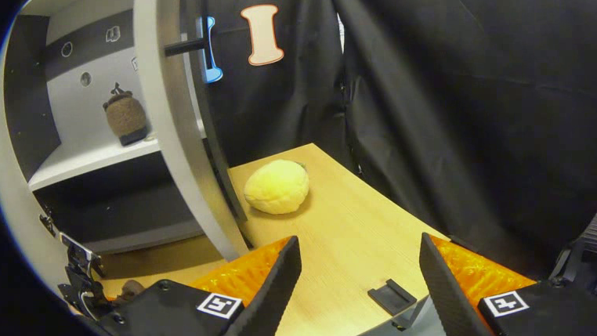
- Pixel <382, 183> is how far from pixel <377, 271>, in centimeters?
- 63.5 cm.
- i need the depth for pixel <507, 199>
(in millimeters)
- 629 mm.
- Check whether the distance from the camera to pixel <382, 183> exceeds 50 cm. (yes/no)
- Yes.
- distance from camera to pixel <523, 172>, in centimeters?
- 54.4 cm.
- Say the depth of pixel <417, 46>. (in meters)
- 0.683 m.
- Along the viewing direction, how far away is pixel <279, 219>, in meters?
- 0.643 m.
